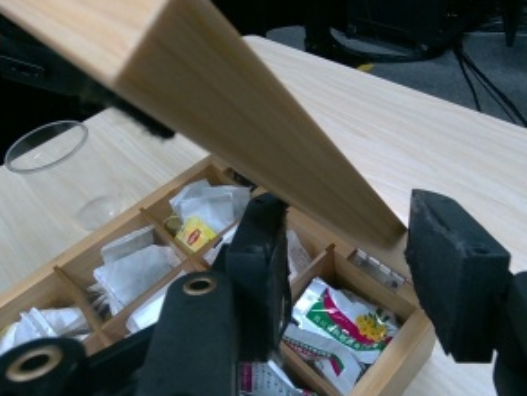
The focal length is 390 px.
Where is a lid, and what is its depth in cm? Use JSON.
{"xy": [231, 78], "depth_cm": 4.9}
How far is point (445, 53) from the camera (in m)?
1.816
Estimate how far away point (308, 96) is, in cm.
52.8
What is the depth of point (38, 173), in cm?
32.8
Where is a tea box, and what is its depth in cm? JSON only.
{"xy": [384, 375], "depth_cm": 20.4}
